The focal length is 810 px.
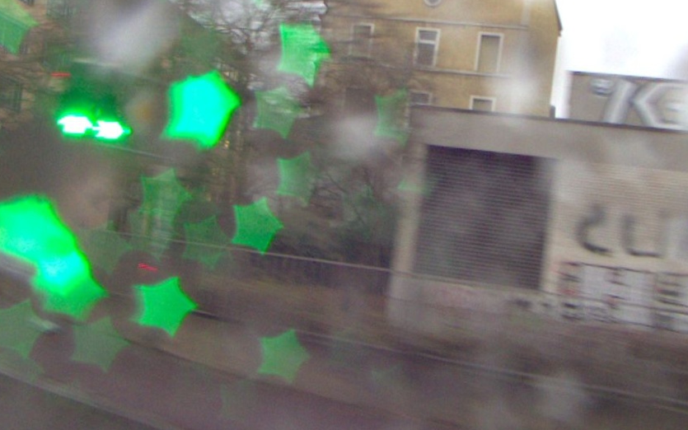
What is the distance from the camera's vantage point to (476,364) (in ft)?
25.8

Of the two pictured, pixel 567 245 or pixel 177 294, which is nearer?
pixel 177 294

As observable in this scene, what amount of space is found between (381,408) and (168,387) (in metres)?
2.24

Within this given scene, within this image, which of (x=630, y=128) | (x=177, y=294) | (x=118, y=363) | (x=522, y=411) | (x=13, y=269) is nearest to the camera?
(x=522, y=411)

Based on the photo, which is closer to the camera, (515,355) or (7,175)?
(515,355)

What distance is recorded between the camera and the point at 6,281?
14215 millimetres

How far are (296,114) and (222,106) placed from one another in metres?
2.56

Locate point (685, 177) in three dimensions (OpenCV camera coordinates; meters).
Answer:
(7.46, -0.79, 17.48)

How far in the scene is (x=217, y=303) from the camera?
10.2 m

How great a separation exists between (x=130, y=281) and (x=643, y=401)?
6.96 meters

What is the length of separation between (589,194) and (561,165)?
2.90 ft

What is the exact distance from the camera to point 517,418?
752 centimetres

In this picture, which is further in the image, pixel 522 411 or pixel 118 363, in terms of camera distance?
pixel 118 363

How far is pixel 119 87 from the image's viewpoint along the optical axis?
31.1ft

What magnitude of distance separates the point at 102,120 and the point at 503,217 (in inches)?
451

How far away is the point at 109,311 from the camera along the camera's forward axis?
10.9m

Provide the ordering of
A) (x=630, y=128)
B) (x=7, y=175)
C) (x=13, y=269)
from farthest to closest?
1. (x=7, y=175)
2. (x=630, y=128)
3. (x=13, y=269)

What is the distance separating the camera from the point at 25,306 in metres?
12.8

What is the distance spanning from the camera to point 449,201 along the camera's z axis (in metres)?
23.4

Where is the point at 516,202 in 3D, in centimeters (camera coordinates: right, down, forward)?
(490, -33, 2288)

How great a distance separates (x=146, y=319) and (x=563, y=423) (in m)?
5.29

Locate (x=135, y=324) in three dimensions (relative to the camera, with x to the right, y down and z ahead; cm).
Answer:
(-266, 136, 1050)

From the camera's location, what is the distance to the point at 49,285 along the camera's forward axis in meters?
10.6
